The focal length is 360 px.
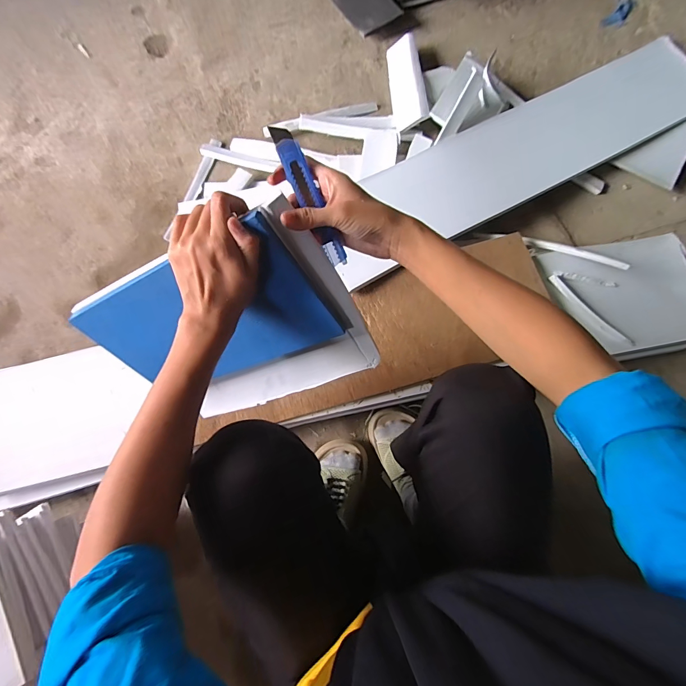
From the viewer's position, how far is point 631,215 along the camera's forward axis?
83.6cm

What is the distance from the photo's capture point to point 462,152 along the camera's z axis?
859mm

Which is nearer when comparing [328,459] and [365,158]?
[328,459]

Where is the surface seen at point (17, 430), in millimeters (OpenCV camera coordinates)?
(-585, 157, 654)

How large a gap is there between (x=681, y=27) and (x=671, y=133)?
0.354m

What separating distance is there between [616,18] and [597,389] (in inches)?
48.58

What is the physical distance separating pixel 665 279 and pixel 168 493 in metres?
0.887

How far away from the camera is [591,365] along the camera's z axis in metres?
0.289

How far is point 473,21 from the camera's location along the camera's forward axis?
0.978 meters

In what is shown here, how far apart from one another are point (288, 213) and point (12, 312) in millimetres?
817

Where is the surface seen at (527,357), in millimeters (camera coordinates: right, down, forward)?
(161, 12, 316)

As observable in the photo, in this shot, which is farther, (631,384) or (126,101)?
(126,101)

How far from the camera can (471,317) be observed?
336mm

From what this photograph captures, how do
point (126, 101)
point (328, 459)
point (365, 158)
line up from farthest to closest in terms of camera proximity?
point (126, 101), point (365, 158), point (328, 459)

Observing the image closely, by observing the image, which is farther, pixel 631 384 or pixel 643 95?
pixel 643 95

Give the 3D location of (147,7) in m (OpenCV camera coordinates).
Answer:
(-0.544, -0.934, 1.014)

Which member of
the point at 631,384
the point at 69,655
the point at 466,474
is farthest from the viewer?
the point at 466,474

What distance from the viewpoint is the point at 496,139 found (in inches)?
33.87

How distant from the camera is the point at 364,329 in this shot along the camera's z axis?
40.0cm

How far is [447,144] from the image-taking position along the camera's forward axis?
838 millimetres

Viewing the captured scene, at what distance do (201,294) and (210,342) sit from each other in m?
0.043

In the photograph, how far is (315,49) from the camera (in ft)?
3.138

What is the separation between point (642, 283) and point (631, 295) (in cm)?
3.0
